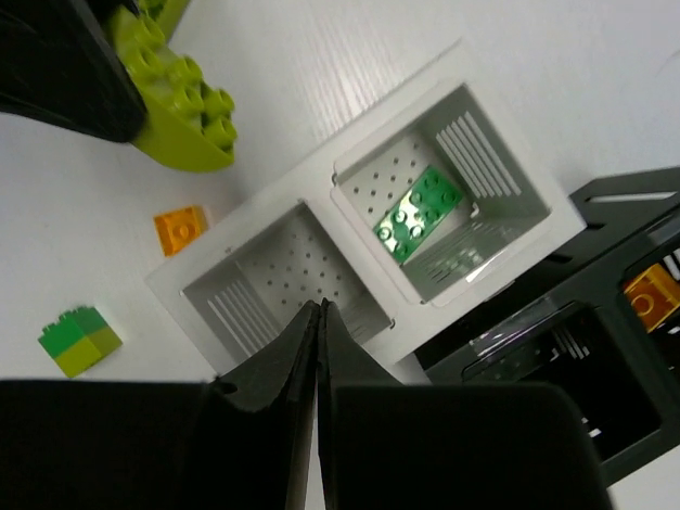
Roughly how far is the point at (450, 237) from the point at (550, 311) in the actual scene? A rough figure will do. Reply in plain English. The actual distance between the point at (450, 237) and the point at (550, 311) is close to 101 mm.
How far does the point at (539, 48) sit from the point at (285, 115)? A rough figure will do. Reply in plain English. The vector from the point at (285, 115) to the point at (539, 48) has a length of 197 mm.
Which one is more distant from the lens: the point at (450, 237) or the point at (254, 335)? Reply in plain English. Between the point at (450, 237) and the point at (254, 335), the object deeper in the scene is the point at (450, 237).
